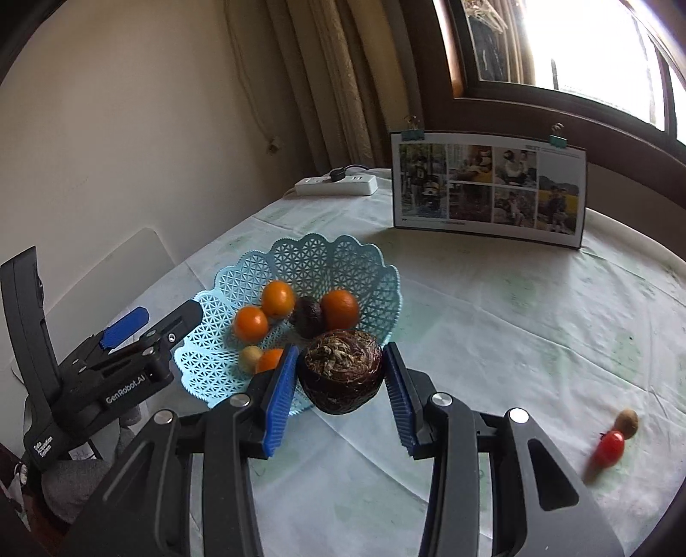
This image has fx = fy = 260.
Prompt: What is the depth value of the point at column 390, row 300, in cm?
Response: I'd say 21.6 centimetres.

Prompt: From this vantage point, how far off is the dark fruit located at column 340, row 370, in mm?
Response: It's about 102 millimetres away.

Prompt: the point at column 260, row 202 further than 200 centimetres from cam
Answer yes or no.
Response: No

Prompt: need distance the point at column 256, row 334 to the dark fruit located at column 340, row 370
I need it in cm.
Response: I get 17.0 centimetres.

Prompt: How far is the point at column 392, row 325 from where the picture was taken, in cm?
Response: Close to 18.5 centimetres.

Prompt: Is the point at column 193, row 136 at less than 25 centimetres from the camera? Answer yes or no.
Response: No

